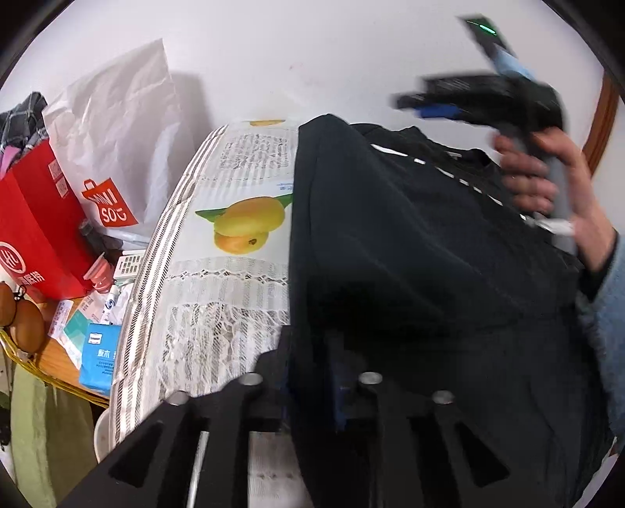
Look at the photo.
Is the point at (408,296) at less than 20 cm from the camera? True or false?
true
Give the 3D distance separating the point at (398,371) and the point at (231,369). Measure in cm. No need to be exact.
9 cm
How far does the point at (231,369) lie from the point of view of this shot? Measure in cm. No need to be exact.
12 cm
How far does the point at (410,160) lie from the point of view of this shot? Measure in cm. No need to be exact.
25 cm
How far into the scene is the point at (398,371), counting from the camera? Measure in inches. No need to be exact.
5 in
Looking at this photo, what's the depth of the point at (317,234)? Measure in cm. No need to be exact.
15 cm
